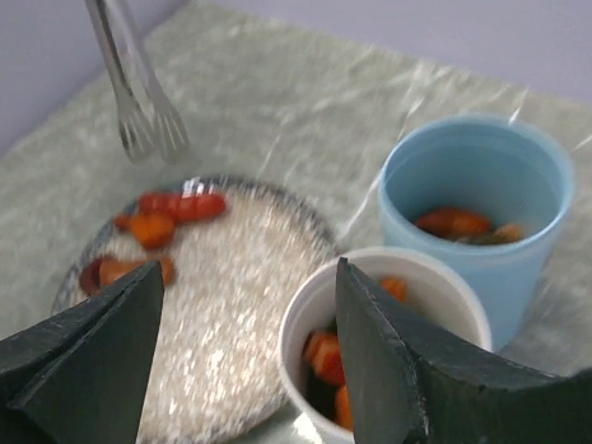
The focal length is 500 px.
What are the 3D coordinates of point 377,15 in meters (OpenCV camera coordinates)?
(0.098, -0.250, 0.607)

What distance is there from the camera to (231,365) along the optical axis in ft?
1.367

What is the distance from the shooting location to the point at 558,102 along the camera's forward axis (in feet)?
1.732

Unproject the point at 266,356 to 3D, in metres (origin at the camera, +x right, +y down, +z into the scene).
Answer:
(-0.025, 0.111, 0.416)

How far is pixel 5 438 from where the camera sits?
0.197ft

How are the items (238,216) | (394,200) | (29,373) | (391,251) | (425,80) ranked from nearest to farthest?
(29,373) → (391,251) → (394,200) → (238,216) → (425,80)

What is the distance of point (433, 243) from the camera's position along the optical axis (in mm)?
281

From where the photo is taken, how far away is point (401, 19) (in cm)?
59.0

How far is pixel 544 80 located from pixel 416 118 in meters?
0.133

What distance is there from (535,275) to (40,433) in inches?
12.51

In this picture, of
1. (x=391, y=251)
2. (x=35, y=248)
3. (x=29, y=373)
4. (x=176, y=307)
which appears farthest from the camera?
(x=35, y=248)

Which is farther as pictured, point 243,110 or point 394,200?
point 243,110

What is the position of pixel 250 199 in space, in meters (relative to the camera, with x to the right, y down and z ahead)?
(-0.047, -0.024, 0.511)

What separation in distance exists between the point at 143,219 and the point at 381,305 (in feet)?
1.374

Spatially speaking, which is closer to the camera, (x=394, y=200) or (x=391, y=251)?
(x=391, y=251)

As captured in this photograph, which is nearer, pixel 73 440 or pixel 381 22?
pixel 73 440

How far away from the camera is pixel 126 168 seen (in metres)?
0.593

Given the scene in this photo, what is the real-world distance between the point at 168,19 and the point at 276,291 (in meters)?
0.536

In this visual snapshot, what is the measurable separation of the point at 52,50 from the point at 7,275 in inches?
13.48

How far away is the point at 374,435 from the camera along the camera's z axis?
0.096 metres

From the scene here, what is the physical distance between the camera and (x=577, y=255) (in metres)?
0.429

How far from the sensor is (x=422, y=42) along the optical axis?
0.592 metres

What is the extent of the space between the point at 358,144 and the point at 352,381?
445 millimetres
